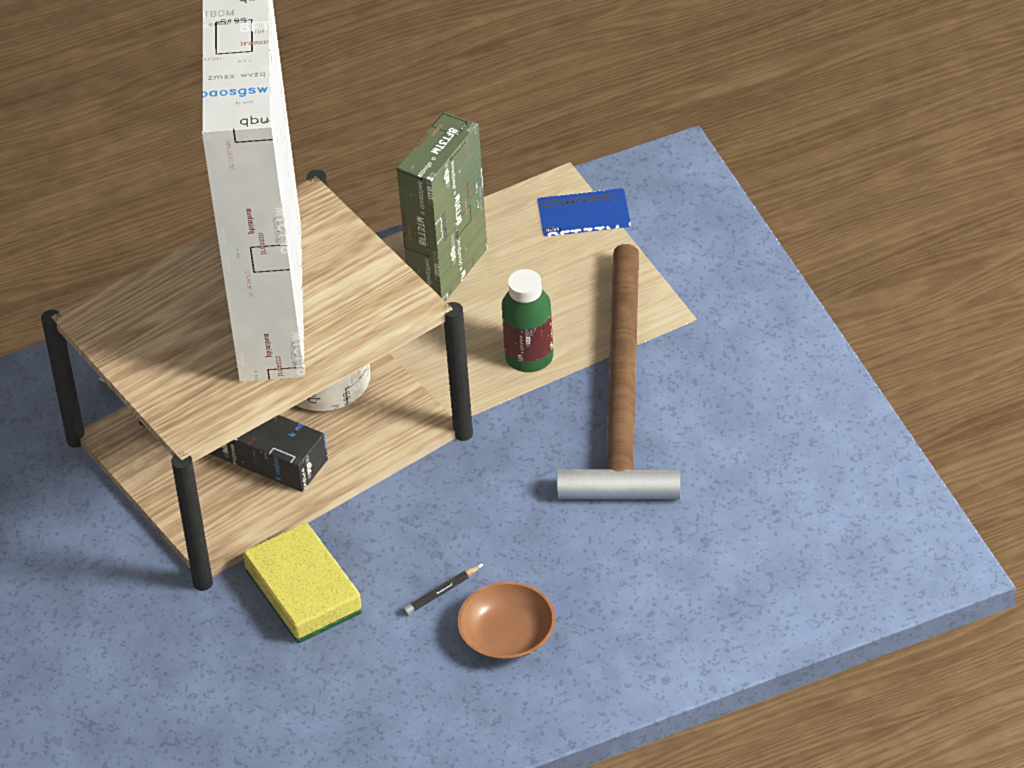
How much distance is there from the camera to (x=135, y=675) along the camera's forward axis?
10.161 ft

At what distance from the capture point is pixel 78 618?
314.3 cm

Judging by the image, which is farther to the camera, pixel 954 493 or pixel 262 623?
pixel 954 493

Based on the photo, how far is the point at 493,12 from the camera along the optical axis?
186.21 inches

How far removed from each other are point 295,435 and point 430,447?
0.128m

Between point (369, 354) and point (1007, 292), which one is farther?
point (1007, 292)

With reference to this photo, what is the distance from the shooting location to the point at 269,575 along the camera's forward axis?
3.132 meters

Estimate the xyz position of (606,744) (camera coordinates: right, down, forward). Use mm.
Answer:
(81, 308, 3032)

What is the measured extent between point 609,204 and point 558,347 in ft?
0.639

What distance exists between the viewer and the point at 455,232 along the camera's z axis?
3348 mm

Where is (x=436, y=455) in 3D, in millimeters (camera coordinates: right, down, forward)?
(-69, 66, 3254)

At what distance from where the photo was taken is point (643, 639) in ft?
10.164

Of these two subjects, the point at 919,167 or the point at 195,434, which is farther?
the point at 919,167

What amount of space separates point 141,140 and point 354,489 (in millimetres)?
1474

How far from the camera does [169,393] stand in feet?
10.152

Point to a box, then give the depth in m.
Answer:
[253, 186], 2.926 m

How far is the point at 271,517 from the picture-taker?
3.199m

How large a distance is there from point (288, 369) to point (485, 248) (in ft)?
1.287
